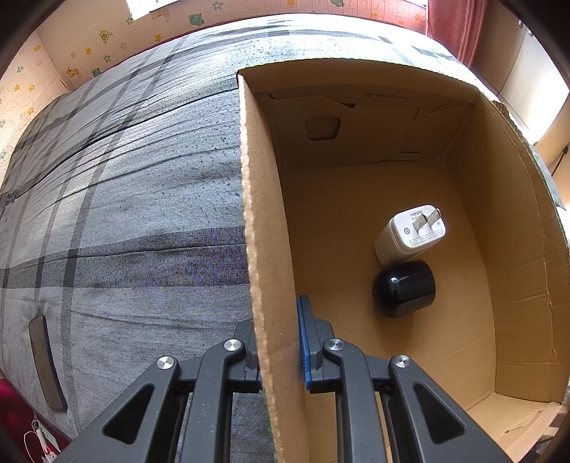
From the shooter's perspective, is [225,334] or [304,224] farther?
[304,224]

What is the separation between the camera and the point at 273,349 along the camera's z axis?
61mm

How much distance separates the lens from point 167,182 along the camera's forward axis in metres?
0.222

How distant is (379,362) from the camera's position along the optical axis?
0.232 ft

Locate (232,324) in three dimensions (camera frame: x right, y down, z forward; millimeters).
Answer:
(-39, 62, 163)

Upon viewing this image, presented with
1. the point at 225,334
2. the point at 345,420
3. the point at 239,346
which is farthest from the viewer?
the point at 225,334

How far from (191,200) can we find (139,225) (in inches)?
2.60

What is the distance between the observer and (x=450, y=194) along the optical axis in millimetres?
186

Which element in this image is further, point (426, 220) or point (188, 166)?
point (188, 166)

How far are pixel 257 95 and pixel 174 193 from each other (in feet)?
0.468

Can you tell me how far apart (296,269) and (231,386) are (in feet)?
0.382

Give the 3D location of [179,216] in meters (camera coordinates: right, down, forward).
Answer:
(-0.102, -0.030, 0.202)

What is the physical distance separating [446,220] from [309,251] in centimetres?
14.8

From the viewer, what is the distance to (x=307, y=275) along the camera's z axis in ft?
0.561

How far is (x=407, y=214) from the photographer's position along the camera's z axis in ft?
0.425

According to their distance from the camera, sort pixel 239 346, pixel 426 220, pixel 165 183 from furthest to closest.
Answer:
1. pixel 165 183
2. pixel 426 220
3. pixel 239 346

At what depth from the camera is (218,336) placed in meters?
0.160

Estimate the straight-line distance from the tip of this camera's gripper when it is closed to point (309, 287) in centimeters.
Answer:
4.4

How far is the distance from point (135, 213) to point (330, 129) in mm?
224

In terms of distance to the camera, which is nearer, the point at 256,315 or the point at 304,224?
the point at 256,315

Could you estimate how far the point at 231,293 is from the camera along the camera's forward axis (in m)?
0.172

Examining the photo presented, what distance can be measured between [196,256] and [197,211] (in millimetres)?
47

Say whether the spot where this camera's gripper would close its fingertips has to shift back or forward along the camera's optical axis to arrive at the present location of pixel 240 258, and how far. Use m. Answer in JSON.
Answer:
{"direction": "forward", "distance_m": 0.051}

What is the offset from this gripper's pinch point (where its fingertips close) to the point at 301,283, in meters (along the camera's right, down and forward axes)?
(0.016, -0.005, 0.039)

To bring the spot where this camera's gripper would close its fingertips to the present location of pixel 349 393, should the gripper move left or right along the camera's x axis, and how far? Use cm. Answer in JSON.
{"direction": "right", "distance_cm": 2.1}

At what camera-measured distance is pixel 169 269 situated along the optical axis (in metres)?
0.183

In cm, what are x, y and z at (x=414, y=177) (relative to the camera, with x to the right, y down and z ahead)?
(14.2, -7.3, 19.5)
